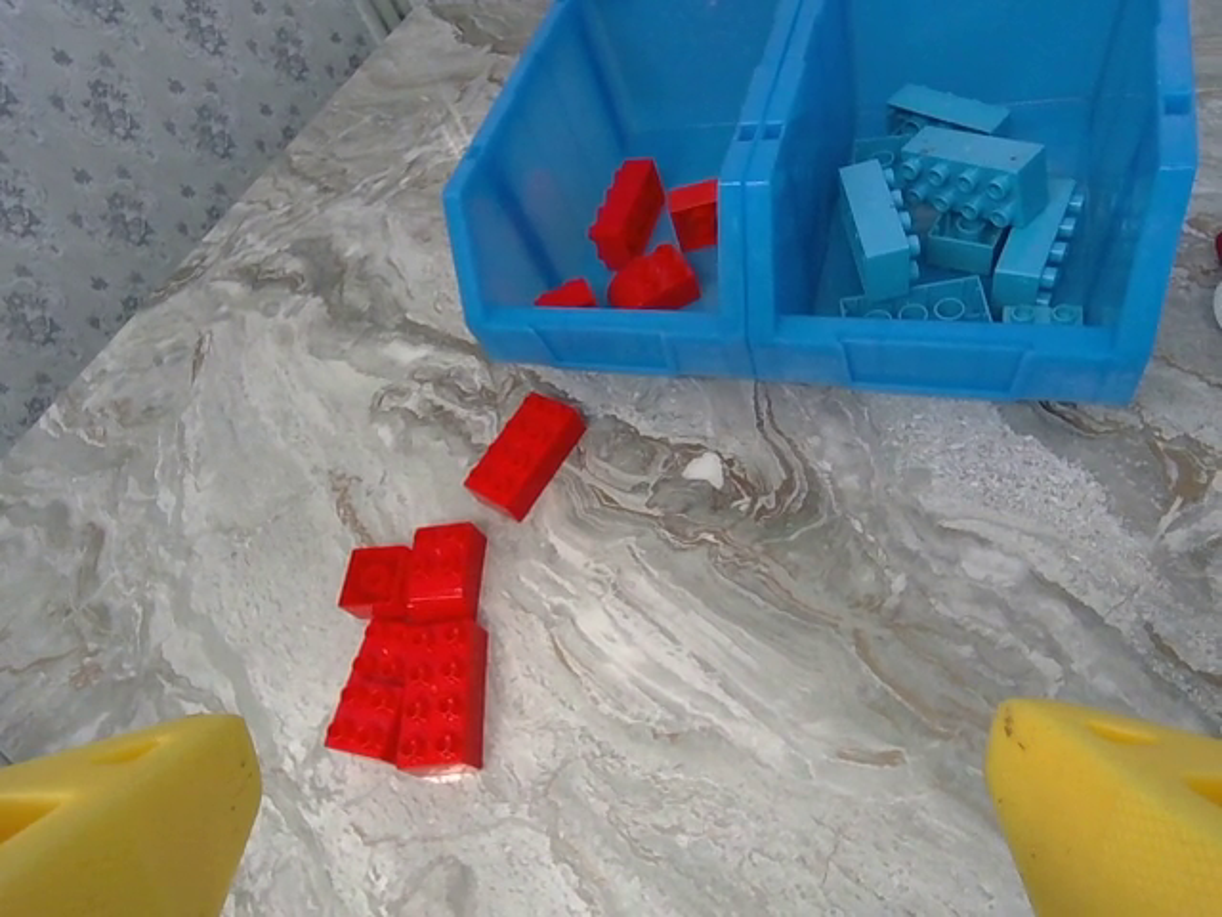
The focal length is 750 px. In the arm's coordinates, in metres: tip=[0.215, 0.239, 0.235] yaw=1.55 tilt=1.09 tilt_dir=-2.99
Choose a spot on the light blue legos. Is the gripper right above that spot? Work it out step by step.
Light blue legos: pixel (936, 201)
Going straight down, the gripper lands at: (816, 894)
Gap right in the picture ≈ 0.112 m
Gap up in the picture ≈ 0.286 m
Picture right, in the arm's axes = (cos(yaw), sin(yaw)) = (cos(1.55), sin(1.55)) = (0.021, 1.000)
Picture up, in the arm's axes = (-sin(yaw), cos(yaw)) = (-1.000, 0.021)
Move = gap right · picture right + gap up · picture up = 0.112 · (0.021, 1.000) + 0.286 · (-1.000, 0.021) = (-0.284, 0.118) m
New position = tip + move = (0.215, 0.239) + (-0.284, 0.118) = (-0.069, 0.357) m
Length of the move = √((-0.284)² + 0.118²) = 0.308 m
Lined up (within 0.02 m)? 0.308 ≥ 0.02, so no
